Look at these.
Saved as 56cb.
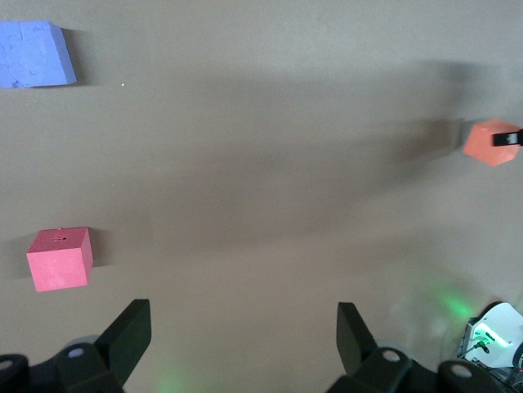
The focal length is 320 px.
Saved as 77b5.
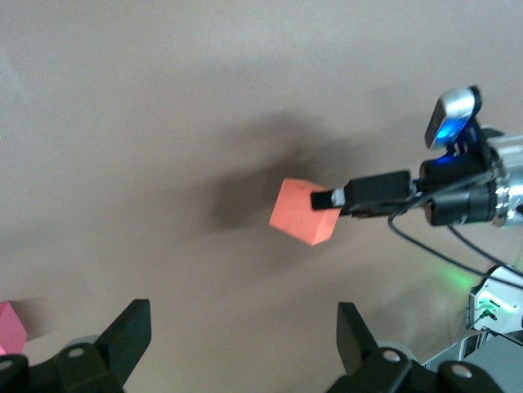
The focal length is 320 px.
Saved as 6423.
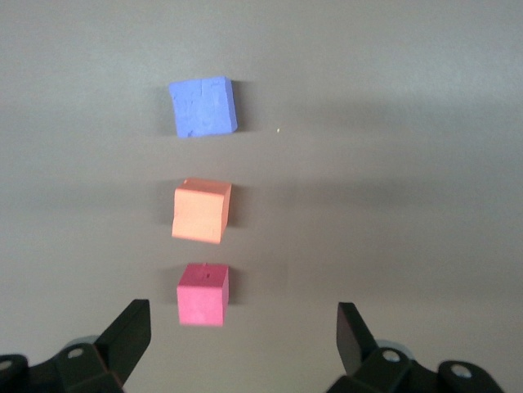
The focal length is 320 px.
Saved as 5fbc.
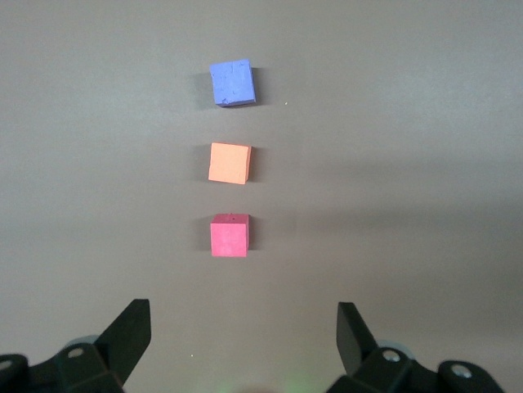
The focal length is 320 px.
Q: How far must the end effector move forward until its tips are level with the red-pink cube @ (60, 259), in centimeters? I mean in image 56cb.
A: Approximately 23.6 centimetres.
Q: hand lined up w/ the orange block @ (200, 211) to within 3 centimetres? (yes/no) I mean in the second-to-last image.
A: No.
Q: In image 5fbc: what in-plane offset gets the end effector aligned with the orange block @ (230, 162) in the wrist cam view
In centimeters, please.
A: Left by 4.4 centimetres; up by 9.1 centimetres.
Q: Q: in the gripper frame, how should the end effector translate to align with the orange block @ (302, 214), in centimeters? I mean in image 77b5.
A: Right by 5.6 centimetres; up by 2.5 centimetres.
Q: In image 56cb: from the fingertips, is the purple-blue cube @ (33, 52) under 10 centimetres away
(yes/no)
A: No.
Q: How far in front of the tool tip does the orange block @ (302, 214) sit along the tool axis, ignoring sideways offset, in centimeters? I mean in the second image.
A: Approximately 22.2 centimetres.
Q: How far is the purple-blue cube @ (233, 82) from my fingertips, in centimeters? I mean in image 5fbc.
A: Approximately 40.1 centimetres.
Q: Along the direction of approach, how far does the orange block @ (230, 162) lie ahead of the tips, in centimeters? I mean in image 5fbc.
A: Approximately 34.8 centimetres.
